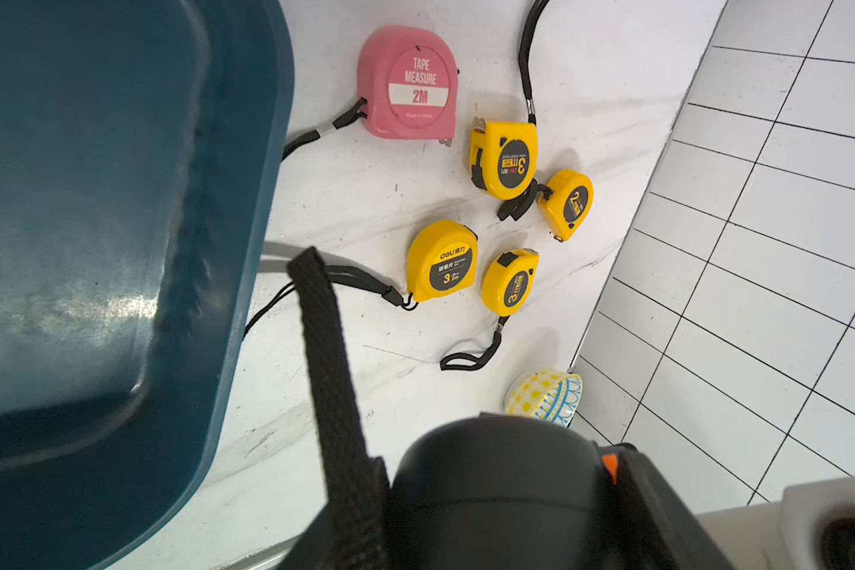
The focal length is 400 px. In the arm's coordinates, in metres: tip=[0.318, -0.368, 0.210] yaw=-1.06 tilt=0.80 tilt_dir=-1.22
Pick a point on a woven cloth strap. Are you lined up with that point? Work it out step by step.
Woven cloth strap: at (331, 382)
Going straight down, the gripper lands at: (232, 202)
Offset right in the image ≈ -0.023 m, ignoring height (the point only appears right of the landing spot because of the viewpoint)
Offset up in the image ≈ 0.036 m, ignoring height (the point only appears below the landing spot because of the viewpoint)
Image right, in the arm's axes = (cos(yaw), sin(yaw)) = (cos(-1.06), sin(-1.06)) = (0.489, -0.872)
Image up, in the arm's axes = (-sin(yaw), cos(yaw)) = (0.872, 0.489)
Move = offset right × image right + offset up × image up = -0.023 × (0.489, -0.872) + 0.036 × (0.872, 0.489) = (0.020, 0.038) m
Goal = tip + move = (0.318, -0.368) + (0.020, 0.038) = (0.338, -0.330) m
Distance to move = √(0.020² + 0.038²) = 0.043 m
Lined up (within 0.02 m)? 0.043 ≥ 0.02, so no
